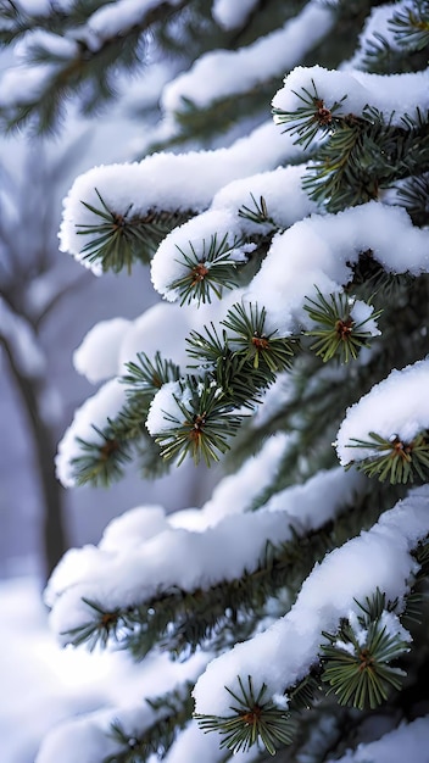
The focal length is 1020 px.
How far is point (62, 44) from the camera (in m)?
0.842
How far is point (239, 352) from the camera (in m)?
0.547
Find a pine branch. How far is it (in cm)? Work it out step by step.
Position in the image: (221, 599)
Edge pixels: (74, 645), (379, 511)
Apparent size = sqrt((379 - 74)^2 + (645 - 511)^2) = 333 px
Actual size ≈ 22.0 cm
Distance from the camera = focal length * actual size / apparent size = 1020 * 22.0 / 333 = 67.4 cm
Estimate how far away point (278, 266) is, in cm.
57.0
